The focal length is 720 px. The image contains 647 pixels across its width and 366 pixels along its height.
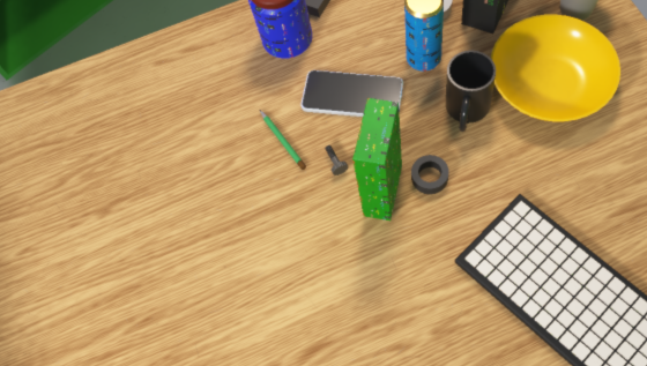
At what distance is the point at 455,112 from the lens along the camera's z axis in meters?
1.013

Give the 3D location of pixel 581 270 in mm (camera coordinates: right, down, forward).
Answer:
(326, 111, 897)

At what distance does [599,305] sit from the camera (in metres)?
0.876

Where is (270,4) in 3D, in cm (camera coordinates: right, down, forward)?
(-7.1, -24.5, 99.6)

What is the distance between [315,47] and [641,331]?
612 millimetres

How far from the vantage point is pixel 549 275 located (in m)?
0.903

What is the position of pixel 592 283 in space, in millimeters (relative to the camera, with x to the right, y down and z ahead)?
(337, 126, 889)

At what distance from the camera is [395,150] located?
0.904 metres

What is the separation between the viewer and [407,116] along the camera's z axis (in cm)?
104.3

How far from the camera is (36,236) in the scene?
1033mm

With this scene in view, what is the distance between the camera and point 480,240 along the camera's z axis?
934mm

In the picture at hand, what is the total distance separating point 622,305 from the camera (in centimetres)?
87.2

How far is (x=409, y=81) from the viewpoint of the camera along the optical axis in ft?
3.504
